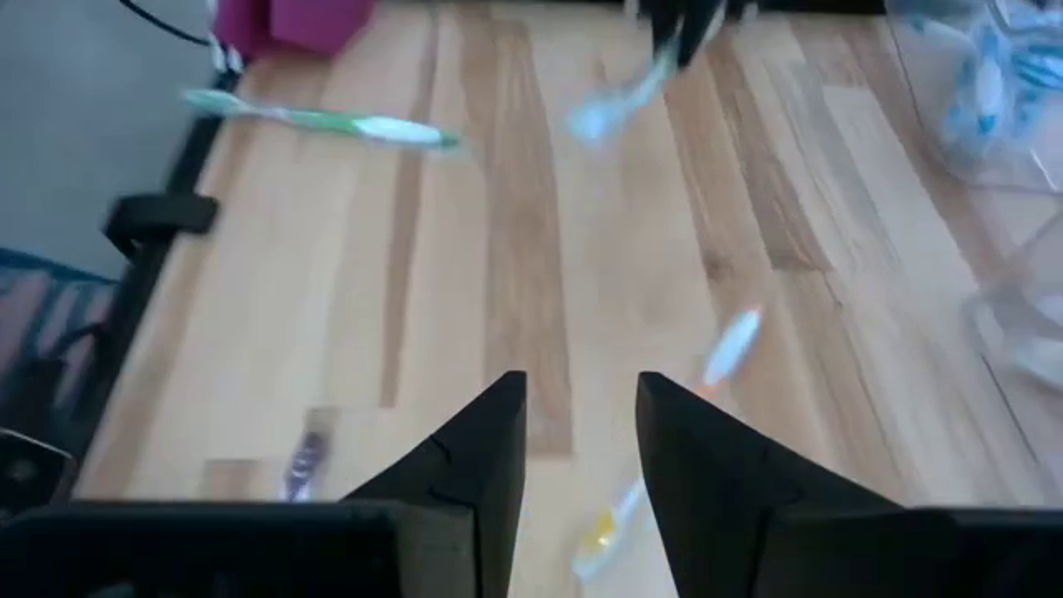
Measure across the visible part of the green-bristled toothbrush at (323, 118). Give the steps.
Physical span: about 18.8 cm
Endpoints: (184, 97), (460, 140)
Apparent span = sqrt((460 - 184)^2 + (140 - 97)^2) = 279 px
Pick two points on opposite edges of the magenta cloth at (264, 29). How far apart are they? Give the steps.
Physical span: about 10.6 cm
Endpoints: (213, 29), (361, 29)
Apparent span = 361 - 213 = 148 px
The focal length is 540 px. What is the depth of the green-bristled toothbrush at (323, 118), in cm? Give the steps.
Distance = focal length * physical span / apparent span = 540 * 18.8 / 279 = 36.4 cm
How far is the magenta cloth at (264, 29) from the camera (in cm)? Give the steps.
Distance = focal length * physical span / apparent span = 540 * 10.6 / 148 = 38.7 cm
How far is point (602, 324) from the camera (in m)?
0.31
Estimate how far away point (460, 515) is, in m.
0.06
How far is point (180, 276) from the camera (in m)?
0.31
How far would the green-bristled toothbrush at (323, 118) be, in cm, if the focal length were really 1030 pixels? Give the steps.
Distance = focal length * physical span / apparent span = 1030 * 18.8 / 279 = 69.4 cm
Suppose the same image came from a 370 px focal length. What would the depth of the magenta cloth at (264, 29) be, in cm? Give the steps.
Distance = focal length * physical span / apparent span = 370 * 10.6 / 148 = 26.5 cm
